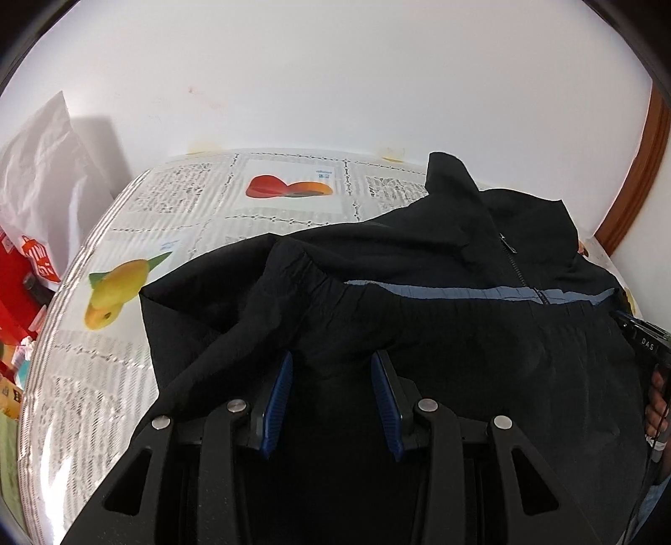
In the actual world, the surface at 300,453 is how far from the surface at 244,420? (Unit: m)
0.041
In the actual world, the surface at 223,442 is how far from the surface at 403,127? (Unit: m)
0.349
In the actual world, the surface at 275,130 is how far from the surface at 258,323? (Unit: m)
0.271
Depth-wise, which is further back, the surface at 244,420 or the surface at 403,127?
surface at 403,127
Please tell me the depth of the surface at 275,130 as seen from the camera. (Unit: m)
0.269
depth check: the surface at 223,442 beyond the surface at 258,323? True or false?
False.
